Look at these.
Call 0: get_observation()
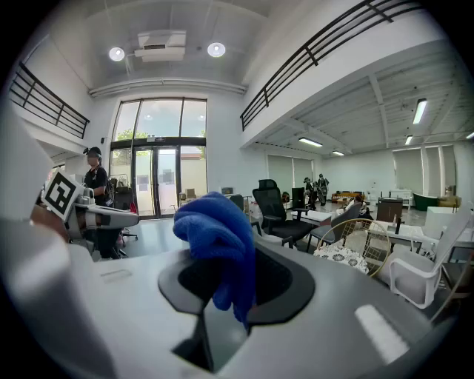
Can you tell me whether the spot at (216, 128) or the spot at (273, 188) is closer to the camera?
the spot at (273, 188)
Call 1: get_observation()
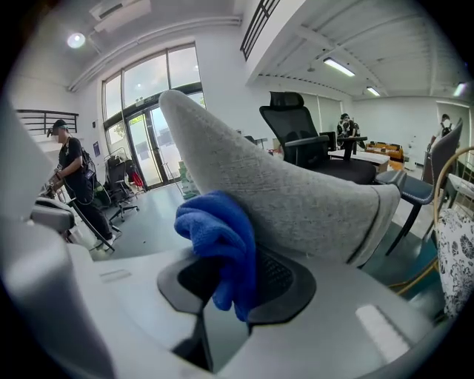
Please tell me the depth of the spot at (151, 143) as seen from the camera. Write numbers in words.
nine feet
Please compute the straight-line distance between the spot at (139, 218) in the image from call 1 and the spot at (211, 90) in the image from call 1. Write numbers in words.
eleven feet
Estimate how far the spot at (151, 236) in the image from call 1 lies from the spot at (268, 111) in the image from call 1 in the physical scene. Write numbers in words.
six feet
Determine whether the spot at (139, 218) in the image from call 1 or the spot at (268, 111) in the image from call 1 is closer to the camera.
the spot at (268, 111) in the image from call 1
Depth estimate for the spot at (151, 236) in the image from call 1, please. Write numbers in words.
three feet
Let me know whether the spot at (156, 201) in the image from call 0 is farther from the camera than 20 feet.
no
